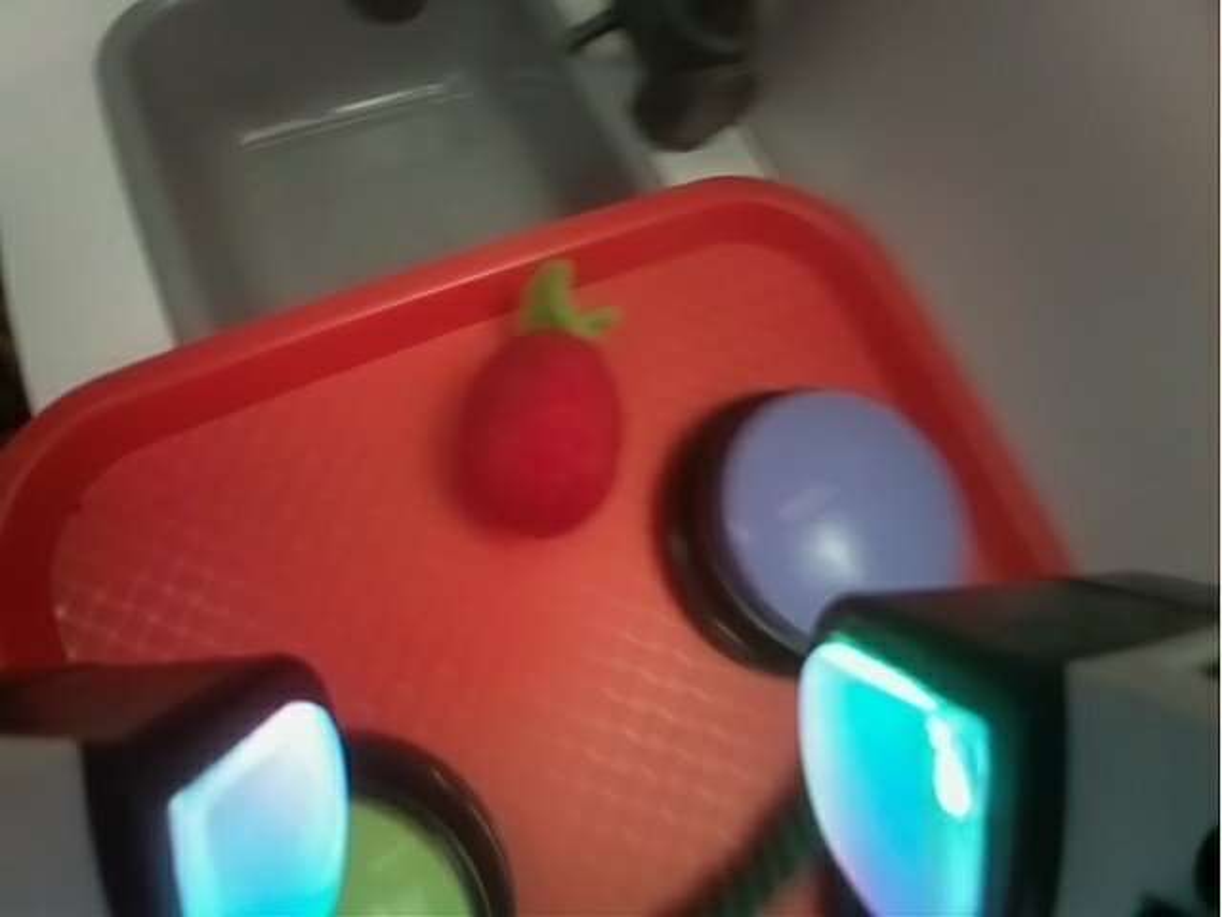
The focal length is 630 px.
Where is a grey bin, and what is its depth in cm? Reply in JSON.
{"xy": [363, 146], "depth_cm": 26.4}
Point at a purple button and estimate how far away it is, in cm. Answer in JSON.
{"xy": [839, 512], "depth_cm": 16.0}
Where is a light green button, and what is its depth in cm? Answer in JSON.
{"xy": [413, 870], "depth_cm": 12.6}
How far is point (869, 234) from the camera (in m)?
0.214
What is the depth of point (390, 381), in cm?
18.3
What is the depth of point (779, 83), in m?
0.226
